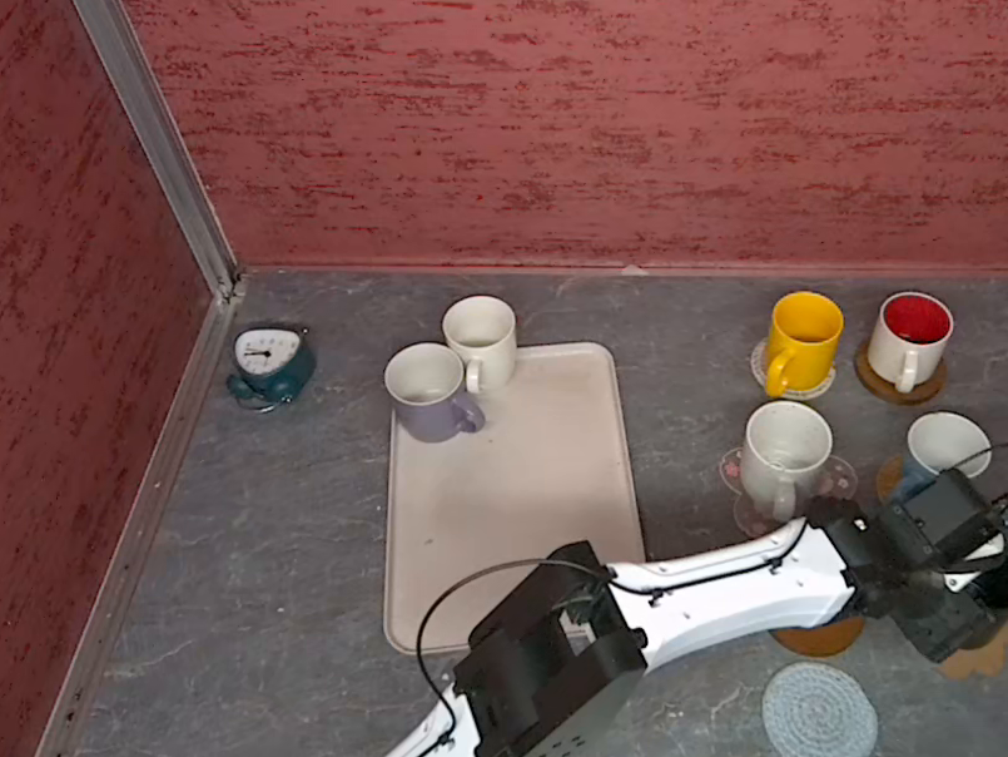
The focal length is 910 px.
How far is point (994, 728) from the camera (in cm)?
86.6
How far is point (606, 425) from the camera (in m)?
1.078
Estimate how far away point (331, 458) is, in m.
1.062
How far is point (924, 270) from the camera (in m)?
1.277
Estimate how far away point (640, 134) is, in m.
1.093
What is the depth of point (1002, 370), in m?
1.141
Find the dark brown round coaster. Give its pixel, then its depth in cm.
(863, 370), 112.5 cm
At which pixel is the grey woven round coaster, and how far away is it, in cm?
(817, 720), 86.2 cm
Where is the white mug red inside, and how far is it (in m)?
(913, 330), 1.091 m
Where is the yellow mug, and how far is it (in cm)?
(805, 327), 109.0 cm
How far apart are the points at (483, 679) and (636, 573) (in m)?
0.123
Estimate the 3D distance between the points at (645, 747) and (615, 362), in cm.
45.4
